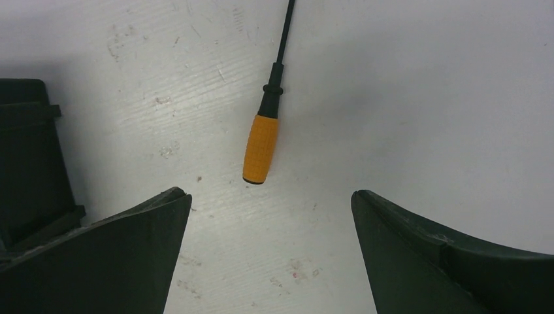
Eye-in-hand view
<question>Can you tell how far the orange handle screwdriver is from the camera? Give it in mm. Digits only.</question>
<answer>222</answer>
